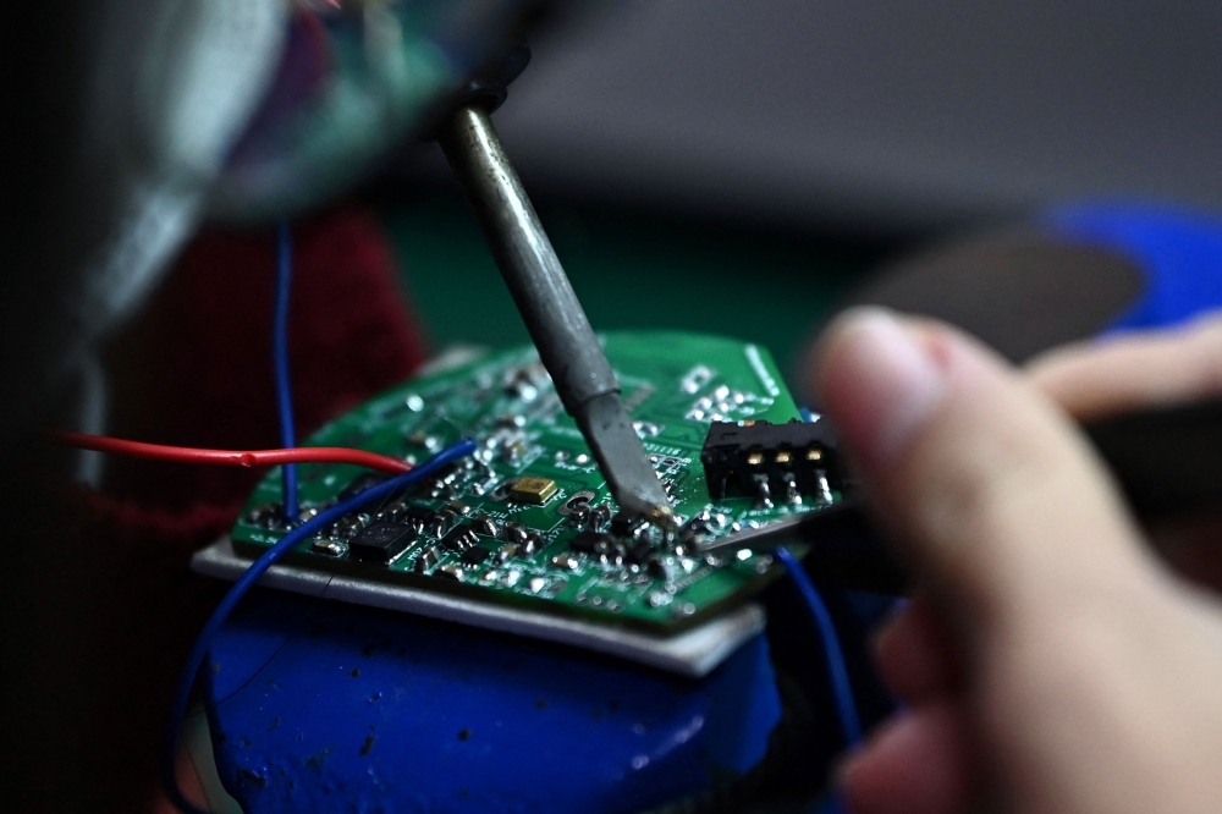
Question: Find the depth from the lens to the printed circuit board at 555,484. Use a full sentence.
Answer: The printed circuit board at 555,484 has a depth from the camera of 5.7 inches.

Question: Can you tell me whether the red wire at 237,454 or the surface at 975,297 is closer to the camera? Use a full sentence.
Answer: In the depth comparison of the red wire at 237,454 and the surface at 975,297, the closer one is the red wire at 237,454.

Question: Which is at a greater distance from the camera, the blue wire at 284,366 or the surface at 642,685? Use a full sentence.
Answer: Between the blue wire at 284,366 and the surface at 642,685, the more distant from the lens is the blue wire at 284,366.

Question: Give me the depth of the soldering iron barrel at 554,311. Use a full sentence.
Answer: The z-distance from the camera to the soldering iron barrel at 554,311 is 5.4 inches.

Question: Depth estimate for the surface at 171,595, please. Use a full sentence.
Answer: The distance from the camera to the surface at 171,595 comes out to 5.9 inches.

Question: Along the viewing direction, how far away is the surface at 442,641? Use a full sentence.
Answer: The photo places the surface at 442,641 at a depth of 5.4 inches.

